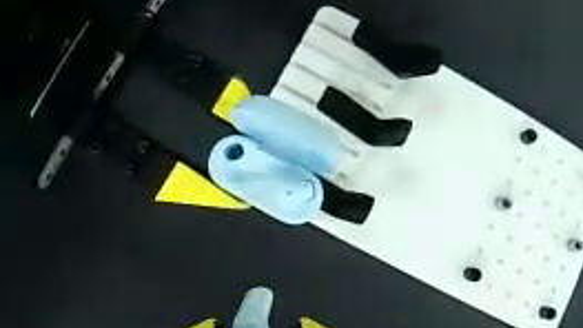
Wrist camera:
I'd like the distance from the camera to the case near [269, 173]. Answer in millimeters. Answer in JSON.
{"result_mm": 187}
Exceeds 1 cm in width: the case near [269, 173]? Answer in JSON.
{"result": true}
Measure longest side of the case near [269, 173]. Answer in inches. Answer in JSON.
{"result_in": 2.0}
